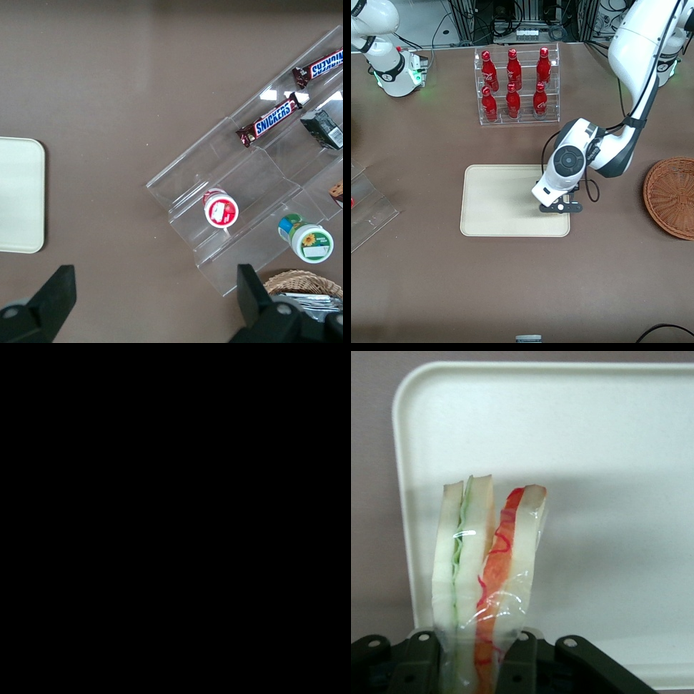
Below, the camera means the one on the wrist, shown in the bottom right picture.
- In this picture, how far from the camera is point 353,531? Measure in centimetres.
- 20.8 centimetres
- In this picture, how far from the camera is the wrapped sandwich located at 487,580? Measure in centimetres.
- 11.9 centimetres
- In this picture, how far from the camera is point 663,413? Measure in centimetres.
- 20.7 centimetres
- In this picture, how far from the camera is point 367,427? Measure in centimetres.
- 18.9 centimetres
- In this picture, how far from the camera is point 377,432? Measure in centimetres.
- 19.1 centimetres
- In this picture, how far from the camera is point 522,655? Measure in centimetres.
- 10.2 centimetres
